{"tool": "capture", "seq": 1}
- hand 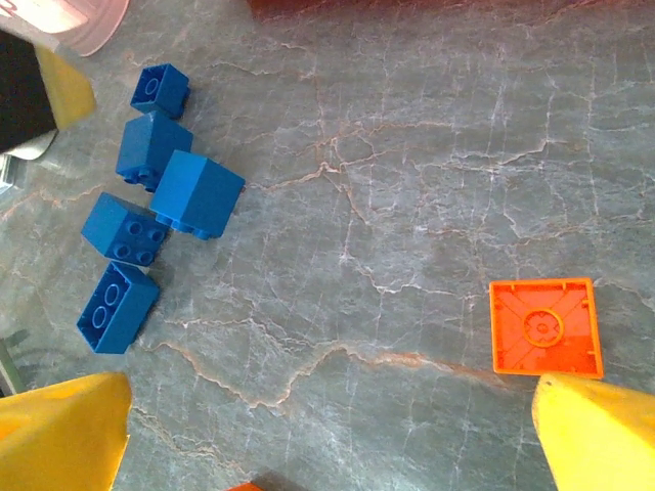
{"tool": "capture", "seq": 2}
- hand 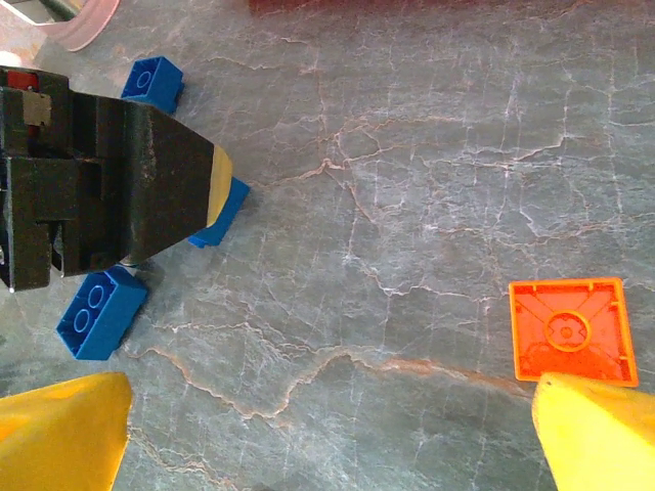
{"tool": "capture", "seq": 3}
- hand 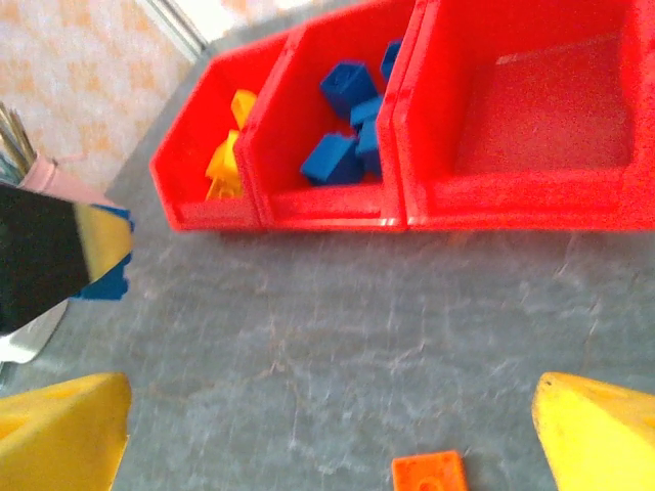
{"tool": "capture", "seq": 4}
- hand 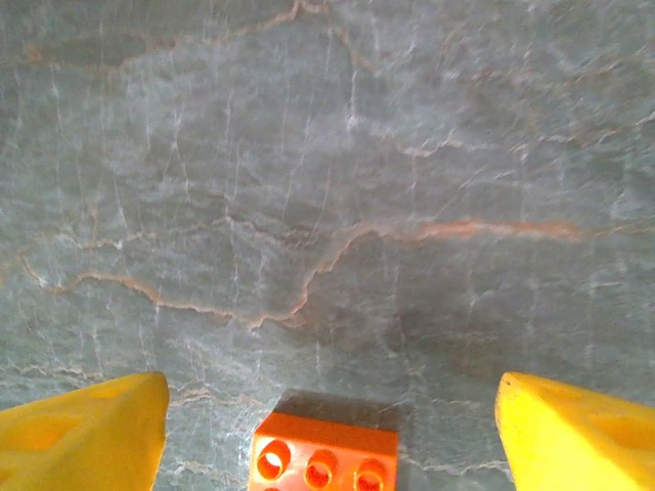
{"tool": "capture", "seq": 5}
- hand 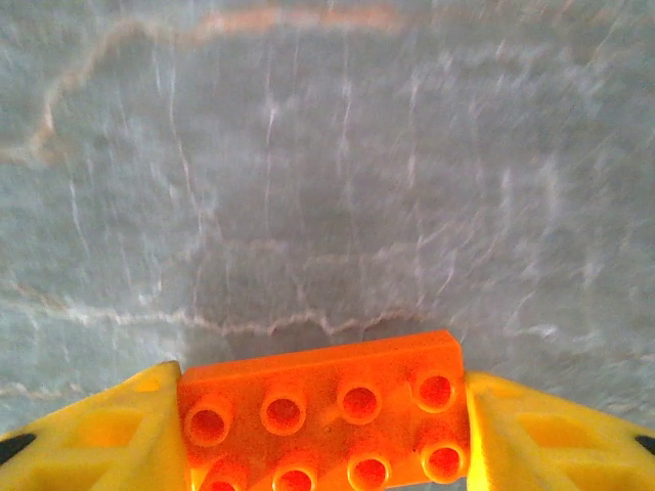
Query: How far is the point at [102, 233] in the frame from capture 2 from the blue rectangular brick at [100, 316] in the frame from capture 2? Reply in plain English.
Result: I'd say 93 millimetres.
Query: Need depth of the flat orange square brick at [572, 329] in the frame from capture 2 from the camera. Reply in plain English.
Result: Its depth is about 127 millimetres.
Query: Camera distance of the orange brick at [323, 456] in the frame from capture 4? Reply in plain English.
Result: It's 128 millimetres away.
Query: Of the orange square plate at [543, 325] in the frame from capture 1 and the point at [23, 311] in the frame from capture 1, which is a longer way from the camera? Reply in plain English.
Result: The point at [23, 311] in the frame from capture 1 is the more distant one.
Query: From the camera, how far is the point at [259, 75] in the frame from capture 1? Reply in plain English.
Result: Roughly 264 millimetres.
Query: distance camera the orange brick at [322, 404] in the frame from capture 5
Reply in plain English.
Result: 86 millimetres or so.
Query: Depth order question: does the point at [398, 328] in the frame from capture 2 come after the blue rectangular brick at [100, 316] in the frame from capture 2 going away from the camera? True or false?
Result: False.
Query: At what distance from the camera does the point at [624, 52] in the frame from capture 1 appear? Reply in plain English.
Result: Looks like 156 millimetres.
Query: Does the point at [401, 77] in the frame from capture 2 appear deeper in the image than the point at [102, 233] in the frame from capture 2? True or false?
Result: True.
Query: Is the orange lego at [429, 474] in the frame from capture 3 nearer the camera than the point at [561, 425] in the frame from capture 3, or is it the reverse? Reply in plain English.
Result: The point at [561, 425] in the frame from capture 3 is closest.
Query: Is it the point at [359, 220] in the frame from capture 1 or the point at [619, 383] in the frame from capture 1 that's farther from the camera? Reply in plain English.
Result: The point at [359, 220] in the frame from capture 1.
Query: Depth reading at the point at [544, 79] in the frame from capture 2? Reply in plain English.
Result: It's 165 millimetres away.
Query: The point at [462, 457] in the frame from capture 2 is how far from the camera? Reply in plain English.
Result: About 138 millimetres.
